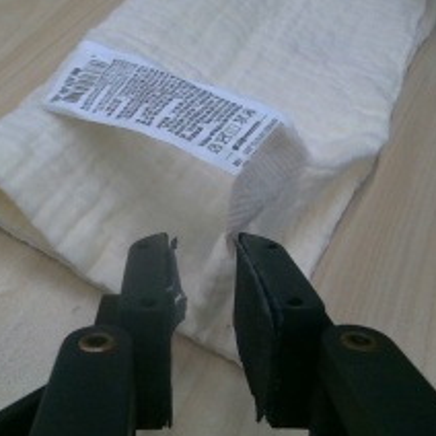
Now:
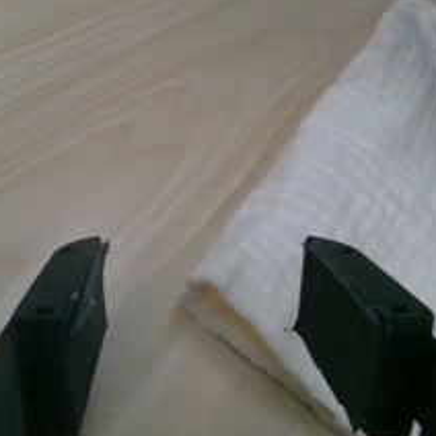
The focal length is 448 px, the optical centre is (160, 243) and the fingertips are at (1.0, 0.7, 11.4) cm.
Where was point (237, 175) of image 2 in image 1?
[30, 53]
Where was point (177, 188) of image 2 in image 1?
out of view
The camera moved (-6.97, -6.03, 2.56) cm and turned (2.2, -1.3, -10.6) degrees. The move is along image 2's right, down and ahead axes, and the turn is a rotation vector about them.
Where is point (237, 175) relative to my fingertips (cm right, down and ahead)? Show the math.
In image 1: (30, 53)
Lens distortion: small
Without the rotation = (30, 53) rotated by (-2.2, 1.3, 10.6) degrees = (78, 55)
Parallax in x = 78 - 237 = -159 px
Pixels from centre = 78 - 160 = -82 px
Depth = (focal length * move right - pixels from centre * move ahead) / parallax = (448 * (-6.97) - (-82) * 2.56) / (-159) = (-3122.56 - (-209.92)) / (-159) = -2912.64 / (-159) = 18.3 cm
Right of the camera = (x - centre x) * depth / focal length = (237 - 160) * 18.3 / 448 = 3.1 cm
Down from the camera = (y - centre y) * depth / focal length = (175 - 243) * 18.3 / 448 = -2.8 cm
Offset = (right, down, depth) - fingertips = (3.1, -2.8, 18.3) - (1.0, 0.7, 11.4) = (2.1, -3.5, 6.9) cm
Is that point where the fingertips would close? no
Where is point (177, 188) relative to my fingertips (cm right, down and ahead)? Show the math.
In image 1: out of view, so can't triangulate
Depth by eye ~ 17.1 cm
Right of the camera = (x - centre x) * depth / focal length = (177 - 160) * 17.1 / 448 = 0.6 cm
Down from the camera = (y - centre y) * depth / focal length = (188 - 243) * 17.1 / 448 = -2.1 cm
Offset = (right, down, depth) - fingertips = (0.6, -2.1, 17.1) - (1.0, 0.7, 11.4) = (-0.4, -2.8, 5.7) cm
Is that point where the fingertips would close? no
